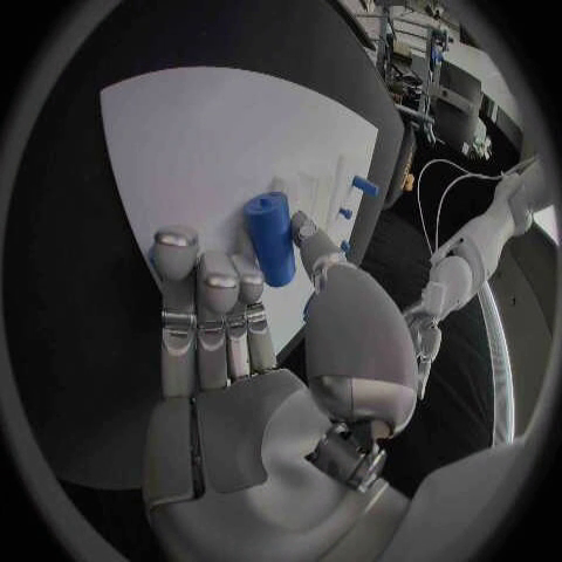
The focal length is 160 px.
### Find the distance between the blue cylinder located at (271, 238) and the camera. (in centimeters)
11.8 centimeters

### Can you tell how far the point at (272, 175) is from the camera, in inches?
4.7 inches

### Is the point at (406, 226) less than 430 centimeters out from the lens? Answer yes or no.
yes

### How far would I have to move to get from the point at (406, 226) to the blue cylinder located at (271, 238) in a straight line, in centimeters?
310.4 centimeters

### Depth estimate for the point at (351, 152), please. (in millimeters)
185 millimeters

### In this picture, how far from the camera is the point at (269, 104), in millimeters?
86 millimeters

